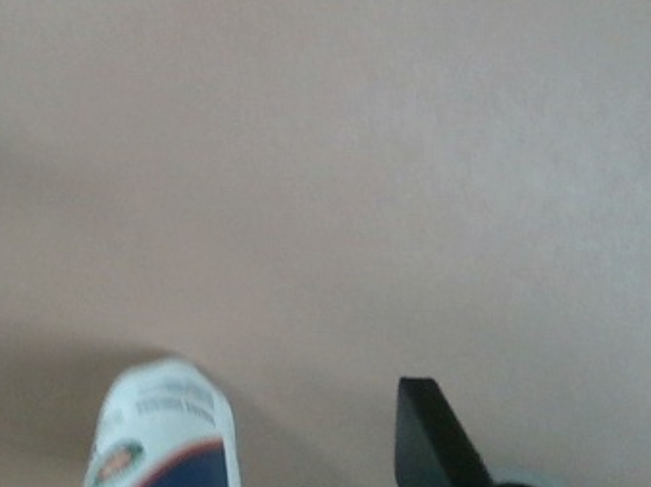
Camera frame question: should the TCP go up or down to point at the can located at (158, 486)? Answer: Down
Is the can located at (158, 486) sitting left or right of the fingertips? Answer: Left
Is the can located at (158, 486) beyond where the jaws end up after a 20 centimetres advance along their pointing direction? True or false? Answer: False
